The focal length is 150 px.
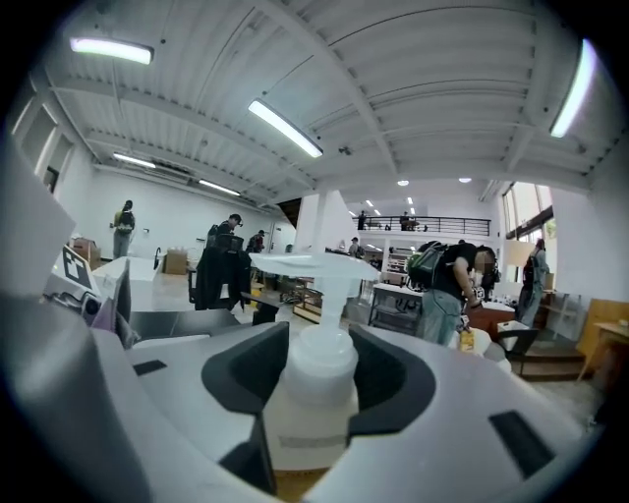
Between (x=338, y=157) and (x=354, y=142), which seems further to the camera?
(x=338, y=157)

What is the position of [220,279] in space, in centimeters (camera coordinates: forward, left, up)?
(142.9, 105.6, -28.3)

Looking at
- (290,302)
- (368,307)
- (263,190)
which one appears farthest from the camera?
(263,190)

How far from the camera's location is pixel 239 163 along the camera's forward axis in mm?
3019

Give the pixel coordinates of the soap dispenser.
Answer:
(313, 388)

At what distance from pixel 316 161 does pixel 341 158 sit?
0.531 metres

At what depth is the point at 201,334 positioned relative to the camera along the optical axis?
395 mm

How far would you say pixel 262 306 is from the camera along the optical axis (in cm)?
35.2

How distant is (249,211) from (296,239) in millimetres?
2378

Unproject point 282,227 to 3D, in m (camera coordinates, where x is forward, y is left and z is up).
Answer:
(5.757, 1.412, 1.032)

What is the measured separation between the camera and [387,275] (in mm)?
3322

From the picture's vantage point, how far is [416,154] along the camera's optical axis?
1.988 m

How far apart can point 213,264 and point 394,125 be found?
9.383 feet

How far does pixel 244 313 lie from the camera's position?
2.198 metres

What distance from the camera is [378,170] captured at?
2.569m

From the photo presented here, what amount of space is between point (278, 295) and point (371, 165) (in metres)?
3.648

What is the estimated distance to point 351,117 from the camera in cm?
159.1

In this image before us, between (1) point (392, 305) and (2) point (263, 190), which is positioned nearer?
(1) point (392, 305)
